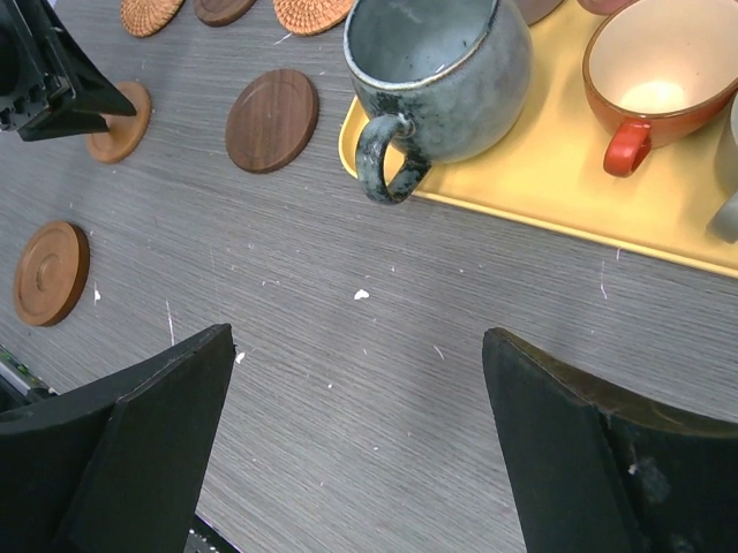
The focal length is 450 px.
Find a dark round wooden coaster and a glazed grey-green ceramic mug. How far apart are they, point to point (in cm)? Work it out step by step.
Dark round wooden coaster: at (272, 118), depth ≈ 36.2 cm
Glazed grey-green ceramic mug: at (467, 62), depth ≈ 20.3 cm
Offset across the image ≈ 12.4 cm
Depth offset = 36.2 - 20.3 = 15.9 cm
Distance = √(offset across the image² + depth offset²) = √(12.4² + 15.9²) = 20.2 cm
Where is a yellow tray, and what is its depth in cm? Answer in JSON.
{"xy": [542, 177], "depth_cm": 26.1}
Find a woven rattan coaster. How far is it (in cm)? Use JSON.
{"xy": [321, 20], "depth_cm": 35.9}
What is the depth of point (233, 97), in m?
0.397
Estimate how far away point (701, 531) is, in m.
0.057
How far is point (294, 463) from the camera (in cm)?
29.8
